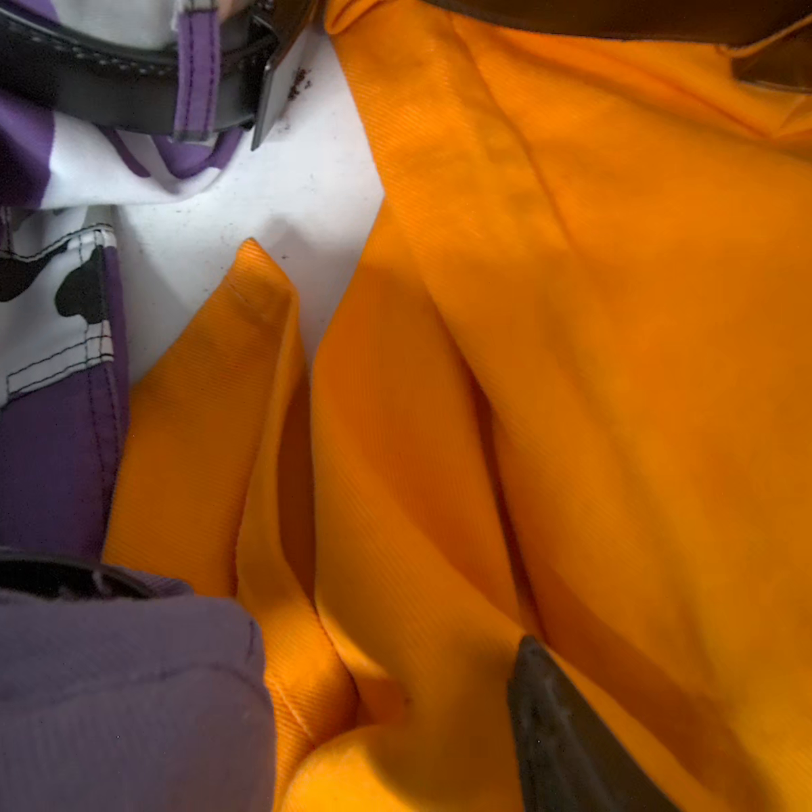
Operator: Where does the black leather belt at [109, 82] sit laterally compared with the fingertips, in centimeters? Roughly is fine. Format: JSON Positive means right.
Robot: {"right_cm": -8}
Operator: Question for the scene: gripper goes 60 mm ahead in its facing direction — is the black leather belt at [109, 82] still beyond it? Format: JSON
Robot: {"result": true}
